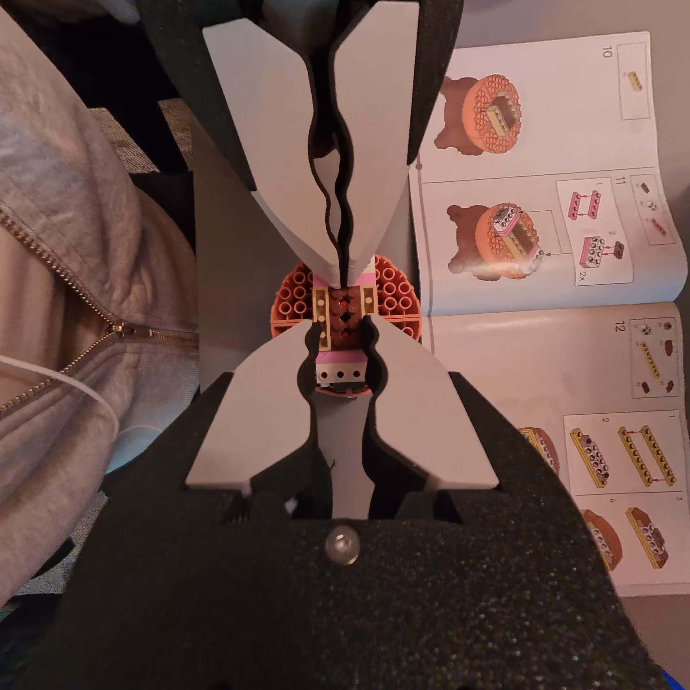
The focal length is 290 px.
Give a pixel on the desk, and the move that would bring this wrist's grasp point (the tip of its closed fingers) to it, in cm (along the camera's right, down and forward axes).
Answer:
[254,298], offset (-6.5, -2.3, 6.8)

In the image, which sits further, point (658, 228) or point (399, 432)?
point (658, 228)

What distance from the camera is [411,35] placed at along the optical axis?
0.287 feet

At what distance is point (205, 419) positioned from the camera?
77 millimetres

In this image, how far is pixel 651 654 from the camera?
0.635 ft

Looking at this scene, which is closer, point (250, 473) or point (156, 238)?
point (250, 473)

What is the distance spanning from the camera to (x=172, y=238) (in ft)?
0.805

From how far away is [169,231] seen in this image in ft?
0.811

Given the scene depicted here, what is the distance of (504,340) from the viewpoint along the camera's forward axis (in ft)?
0.671

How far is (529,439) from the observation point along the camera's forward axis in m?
0.202

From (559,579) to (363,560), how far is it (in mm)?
33

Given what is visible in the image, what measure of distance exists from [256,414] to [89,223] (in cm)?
15.4

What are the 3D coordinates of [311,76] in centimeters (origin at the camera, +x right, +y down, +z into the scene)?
(-1.0, -8.2, 8.9)

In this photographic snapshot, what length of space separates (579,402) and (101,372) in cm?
30.5

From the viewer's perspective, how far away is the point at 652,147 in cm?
20.5

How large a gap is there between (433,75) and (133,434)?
275mm

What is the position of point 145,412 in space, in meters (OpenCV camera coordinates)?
(-0.150, 0.051, 0.217)

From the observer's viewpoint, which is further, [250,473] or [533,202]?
[533,202]
